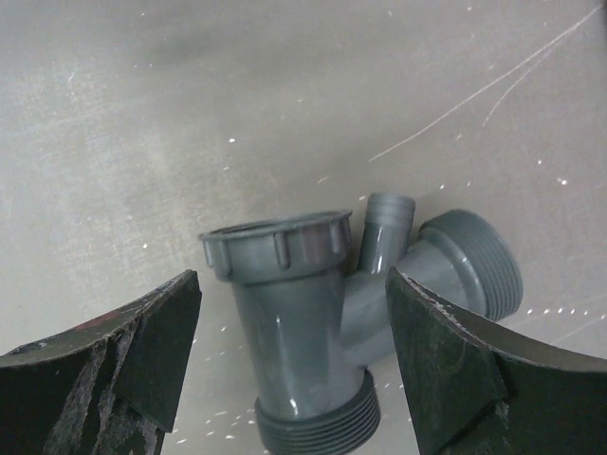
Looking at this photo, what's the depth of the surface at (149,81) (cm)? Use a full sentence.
The surface at (149,81) appears at a camera distance of 20 centimeters.
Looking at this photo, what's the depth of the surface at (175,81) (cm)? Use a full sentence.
The surface at (175,81) appears at a camera distance of 20 centimeters.
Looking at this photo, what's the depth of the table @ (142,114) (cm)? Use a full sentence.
The table @ (142,114) appears at a camera distance of 20 centimeters.
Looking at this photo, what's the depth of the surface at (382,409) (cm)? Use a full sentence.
The surface at (382,409) appears at a camera distance of 21 centimeters.
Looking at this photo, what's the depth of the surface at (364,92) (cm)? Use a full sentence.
The surface at (364,92) appears at a camera distance of 21 centimeters.
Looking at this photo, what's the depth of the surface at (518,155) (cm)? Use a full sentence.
The surface at (518,155) appears at a camera distance of 22 centimeters.
